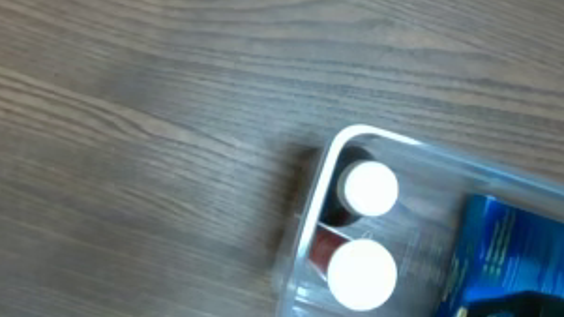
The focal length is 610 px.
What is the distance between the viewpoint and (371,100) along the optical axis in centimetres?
45.0

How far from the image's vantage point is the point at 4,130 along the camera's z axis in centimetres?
40.3

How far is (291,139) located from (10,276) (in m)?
0.216

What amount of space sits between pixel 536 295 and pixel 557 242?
0.428 ft

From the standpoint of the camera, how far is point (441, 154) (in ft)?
1.505

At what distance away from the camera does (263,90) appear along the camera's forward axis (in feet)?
1.428

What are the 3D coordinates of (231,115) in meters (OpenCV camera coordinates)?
(-0.037, -0.031, 0.431)

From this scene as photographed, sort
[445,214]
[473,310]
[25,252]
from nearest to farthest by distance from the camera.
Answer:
1. [473,310]
2. [25,252]
3. [445,214]

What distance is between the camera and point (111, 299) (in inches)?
16.31

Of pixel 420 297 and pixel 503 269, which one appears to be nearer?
pixel 503 269

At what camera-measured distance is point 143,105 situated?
16.53 inches

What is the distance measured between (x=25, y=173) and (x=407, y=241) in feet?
0.903

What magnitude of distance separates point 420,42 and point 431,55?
13 mm

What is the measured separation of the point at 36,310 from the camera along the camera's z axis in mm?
405

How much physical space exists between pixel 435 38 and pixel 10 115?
31.0 cm

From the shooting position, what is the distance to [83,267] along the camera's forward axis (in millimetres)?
411

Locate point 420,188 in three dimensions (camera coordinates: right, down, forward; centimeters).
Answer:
(10.1, 2.2, 45.6)

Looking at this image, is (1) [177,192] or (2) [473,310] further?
(1) [177,192]

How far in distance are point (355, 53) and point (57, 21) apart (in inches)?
8.38

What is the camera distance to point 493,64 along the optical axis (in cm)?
46.8

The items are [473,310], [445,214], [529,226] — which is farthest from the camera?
[445,214]

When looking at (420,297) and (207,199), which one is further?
(420,297)

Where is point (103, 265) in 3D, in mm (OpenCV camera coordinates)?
(-123, 74, 414)
